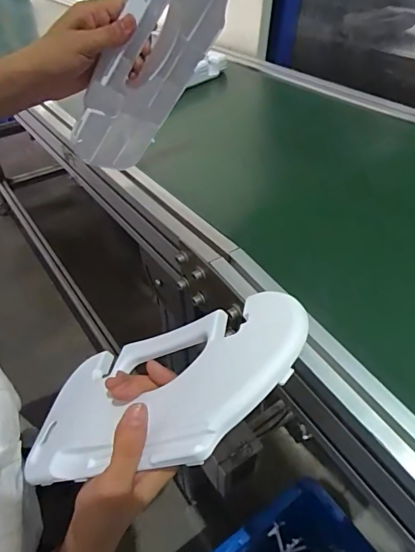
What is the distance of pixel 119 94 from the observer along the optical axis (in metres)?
0.450

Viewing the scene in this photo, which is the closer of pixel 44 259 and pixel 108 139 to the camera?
pixel 108 139

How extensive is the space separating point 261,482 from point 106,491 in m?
1.313

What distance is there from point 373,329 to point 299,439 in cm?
97.8

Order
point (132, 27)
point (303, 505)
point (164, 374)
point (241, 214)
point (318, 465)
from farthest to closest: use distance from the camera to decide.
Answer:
1. point (318, 465)
2. point (303, 505)
3. point (241, 214)
4. point (132, 27)
5. point (164, 374)

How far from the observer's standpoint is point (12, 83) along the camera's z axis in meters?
0.392

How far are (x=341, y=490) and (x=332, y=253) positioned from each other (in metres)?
1.089

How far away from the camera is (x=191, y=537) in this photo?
1305mm

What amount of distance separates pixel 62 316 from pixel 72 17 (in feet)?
6.182

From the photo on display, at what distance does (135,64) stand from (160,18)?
0.162 feet

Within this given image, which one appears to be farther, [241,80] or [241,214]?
[241,80]

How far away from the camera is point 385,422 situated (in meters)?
0.324

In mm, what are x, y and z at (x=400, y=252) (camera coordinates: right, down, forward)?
(294, -37, 639)

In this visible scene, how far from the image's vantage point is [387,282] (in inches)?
25.52

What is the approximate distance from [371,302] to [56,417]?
19.11 inches

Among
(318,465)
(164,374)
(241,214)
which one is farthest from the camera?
(318,465)

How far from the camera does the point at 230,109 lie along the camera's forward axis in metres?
0.767

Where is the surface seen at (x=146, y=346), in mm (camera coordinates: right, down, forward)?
(-54, 63, 371)

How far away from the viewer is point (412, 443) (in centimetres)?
31.5

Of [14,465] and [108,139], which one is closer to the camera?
[14,465]

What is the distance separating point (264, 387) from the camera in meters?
0.252

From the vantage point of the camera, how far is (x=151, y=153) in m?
0.612

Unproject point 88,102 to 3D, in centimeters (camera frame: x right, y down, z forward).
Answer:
(-12.4, -18.2, 43.8)
